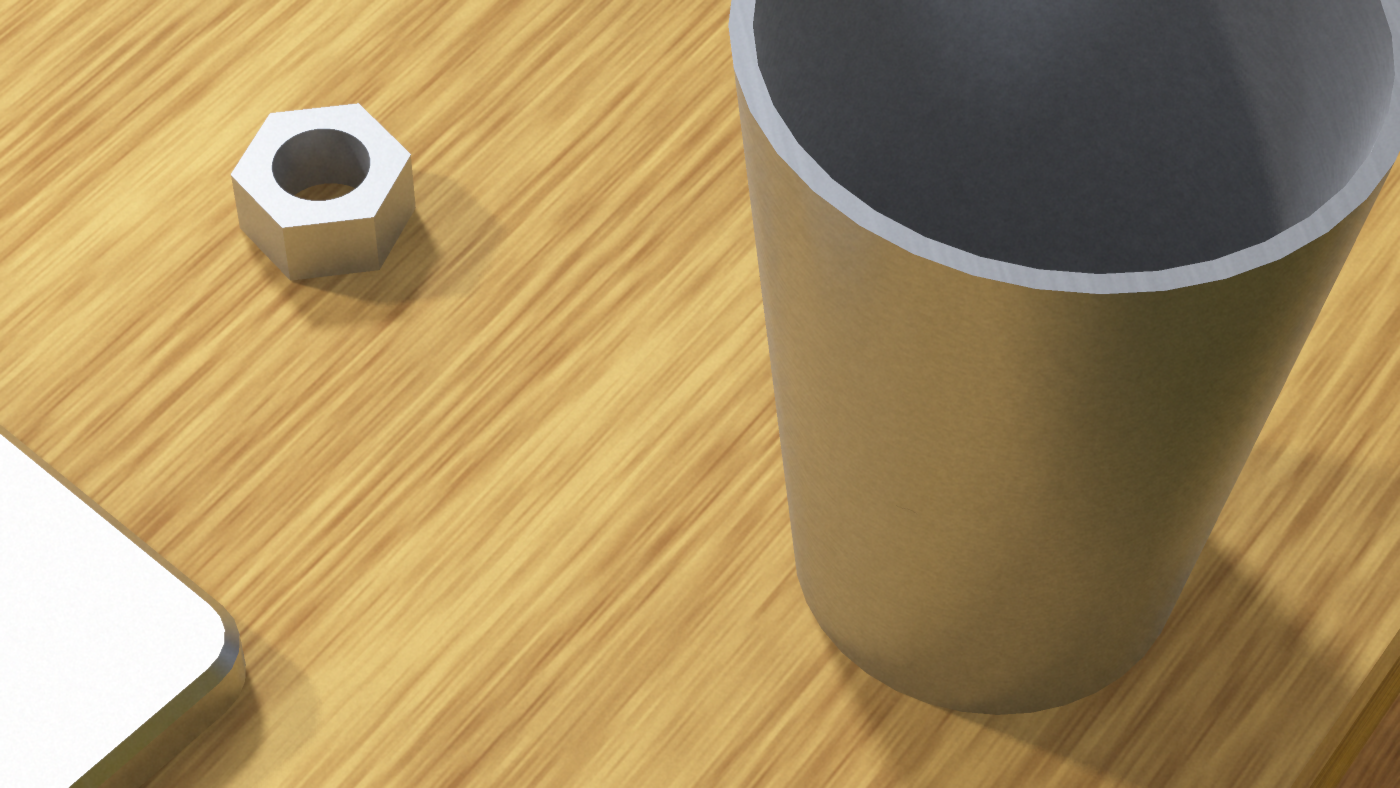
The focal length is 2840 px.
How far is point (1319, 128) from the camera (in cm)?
37.3
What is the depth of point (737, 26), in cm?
34.9
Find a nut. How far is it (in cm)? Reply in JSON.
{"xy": [317, 160], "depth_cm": 47.8}
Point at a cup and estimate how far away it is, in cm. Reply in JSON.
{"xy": [1023, 398], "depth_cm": 34.4}
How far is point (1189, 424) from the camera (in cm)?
35.5
